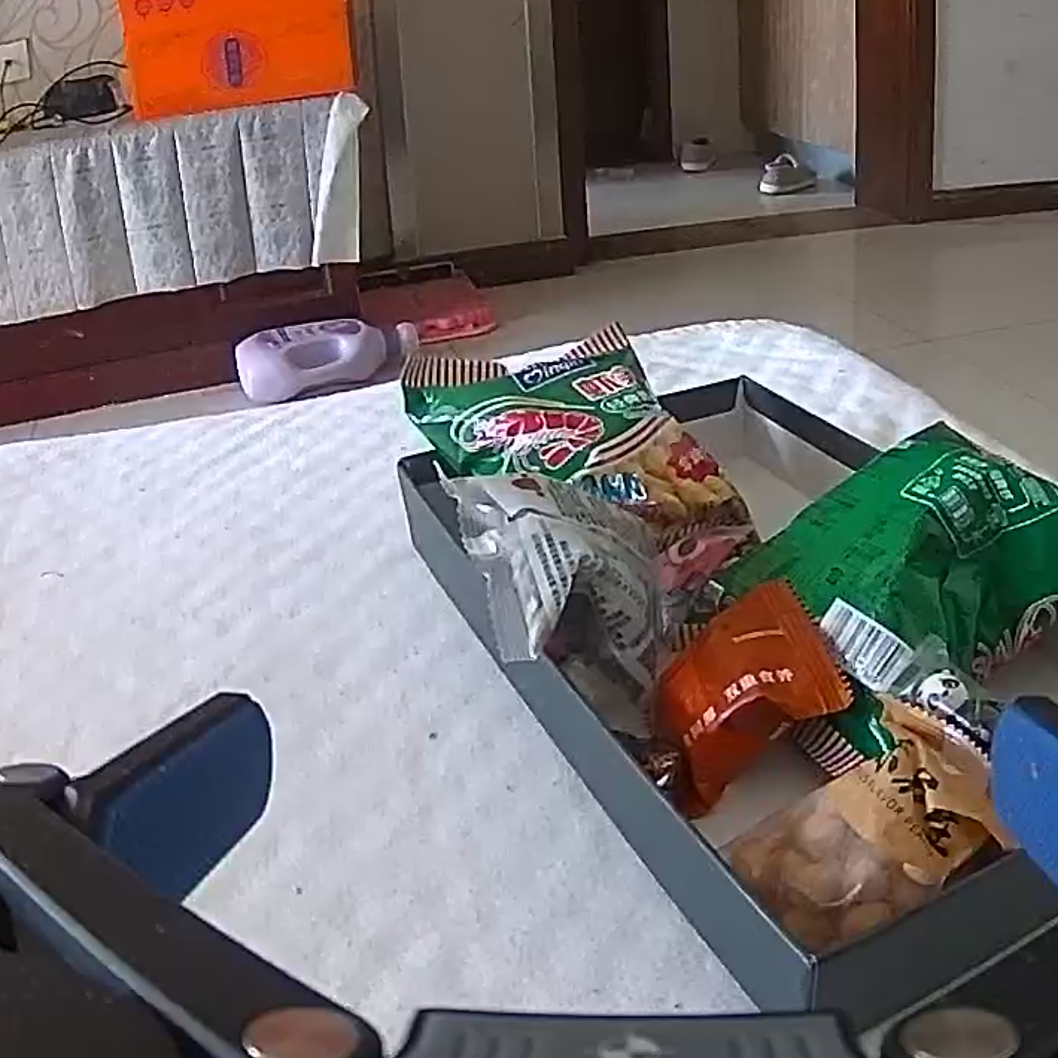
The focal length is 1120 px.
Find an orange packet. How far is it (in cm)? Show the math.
Position in the image: (756, 671)
Endpoints: (670, 744), (821, 631)
Span in pixels = sqrt((821 - 670)^2 + (744 - 631)^2) = 189 px
Physical span ≈ 5.7 cm
Distance from the camera = focal length * physical span / span in pixels = 1120 * 5.7 / 189 = 33.8 cm
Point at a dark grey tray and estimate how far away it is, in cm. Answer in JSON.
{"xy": [988, 914], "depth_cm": 24.4}
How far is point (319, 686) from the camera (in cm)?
39.5
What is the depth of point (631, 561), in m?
0.359
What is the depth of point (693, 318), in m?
2.258
